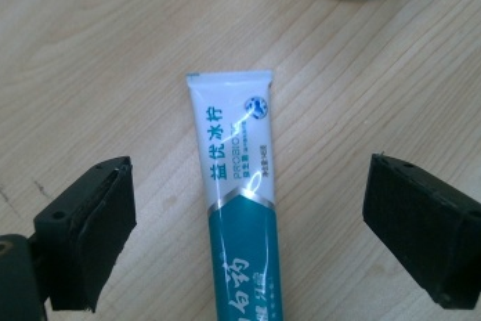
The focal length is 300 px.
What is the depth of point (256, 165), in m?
0.152
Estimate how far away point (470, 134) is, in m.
0.156
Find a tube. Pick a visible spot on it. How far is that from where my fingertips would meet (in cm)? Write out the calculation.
Where the fingertips would meet: pixel (244, 174), depth ≈ 11.4 cm
Tube: pixel (230, 94), depth ≈ 15.9 cm
Forward = object depth - fingertip depth = 15.9 - 11.4 = 4.5 cm
Right of the fingertips ≈ -0.4 cm
Down from the fingertips ≈ -3.9 cm
Distance = √(forward² + right² + down²) = √(4.5² + (-0.4)² + (-3.9)²) = 6.0 cm
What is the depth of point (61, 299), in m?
0.068
